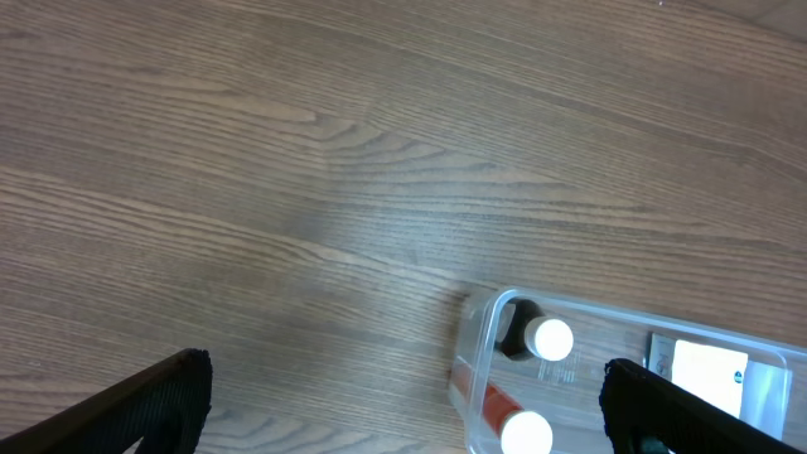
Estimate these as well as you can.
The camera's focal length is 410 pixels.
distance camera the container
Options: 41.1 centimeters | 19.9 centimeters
41.1 centimeters
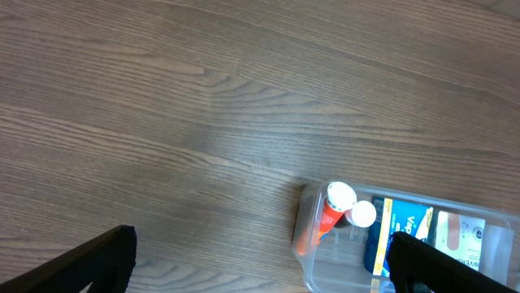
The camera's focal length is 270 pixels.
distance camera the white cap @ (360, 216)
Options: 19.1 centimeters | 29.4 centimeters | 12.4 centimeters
29.4 centimeters
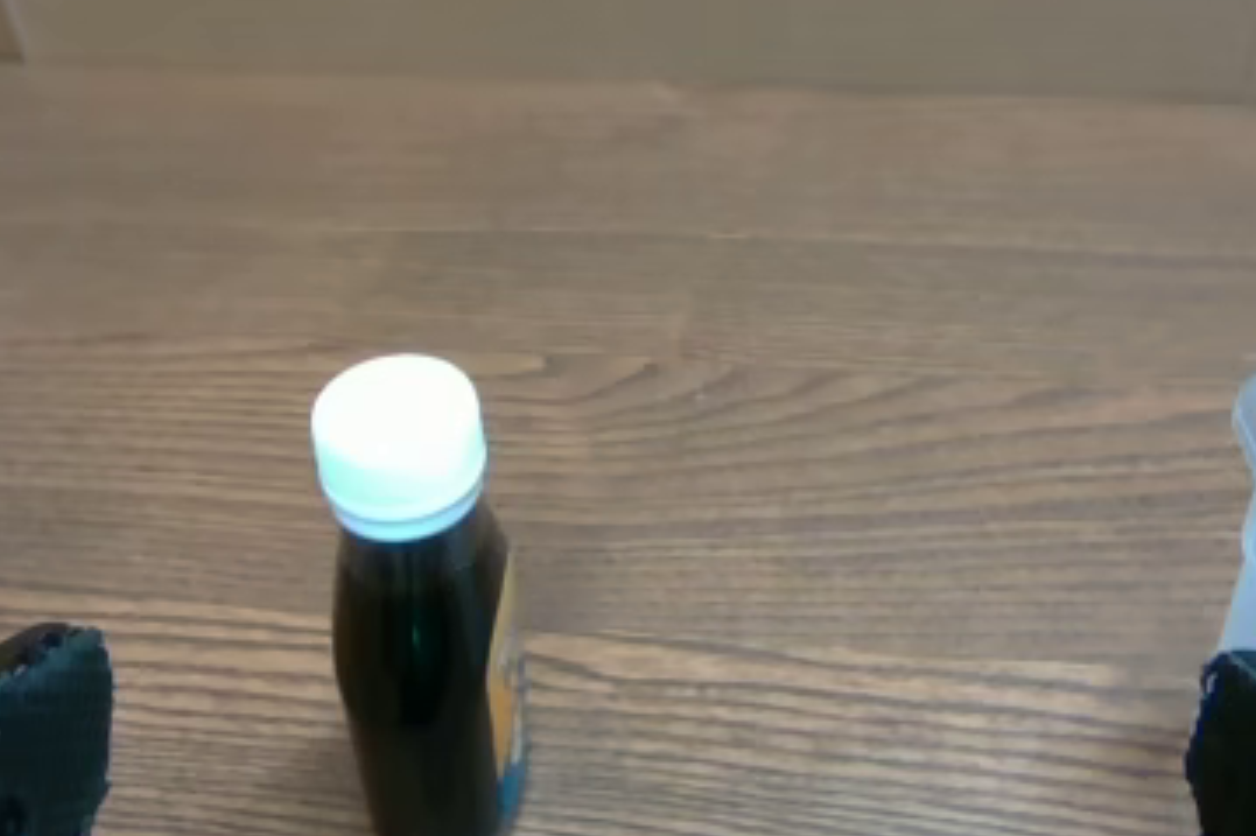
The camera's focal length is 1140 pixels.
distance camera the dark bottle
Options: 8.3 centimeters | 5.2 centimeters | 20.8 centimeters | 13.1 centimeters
20.8 centimeters
